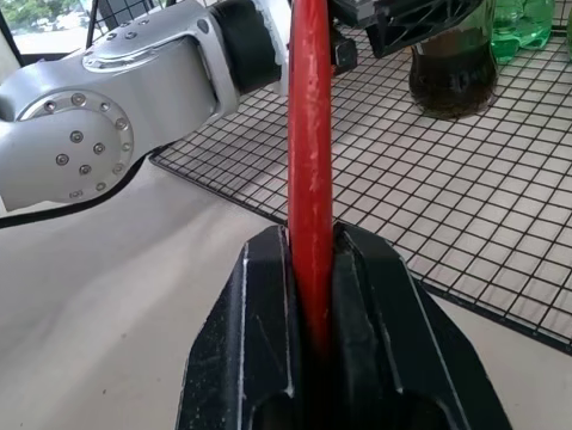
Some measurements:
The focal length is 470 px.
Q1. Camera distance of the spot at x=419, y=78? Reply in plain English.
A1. Looks like 29.6 cm.

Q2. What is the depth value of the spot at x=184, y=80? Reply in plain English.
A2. Looks like 21.5 cm.

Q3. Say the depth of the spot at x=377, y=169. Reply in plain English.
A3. Around 28.9 cm.

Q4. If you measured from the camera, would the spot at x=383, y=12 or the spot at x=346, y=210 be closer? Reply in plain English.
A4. That's the spot at x=383, y=12.

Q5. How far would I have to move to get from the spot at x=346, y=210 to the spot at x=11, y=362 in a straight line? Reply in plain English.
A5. 19.8 cm

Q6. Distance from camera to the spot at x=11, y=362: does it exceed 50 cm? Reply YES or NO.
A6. NO

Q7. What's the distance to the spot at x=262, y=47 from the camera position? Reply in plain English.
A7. About 22.6 cm.

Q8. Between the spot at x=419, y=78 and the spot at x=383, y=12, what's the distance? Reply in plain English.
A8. 9.5 cm

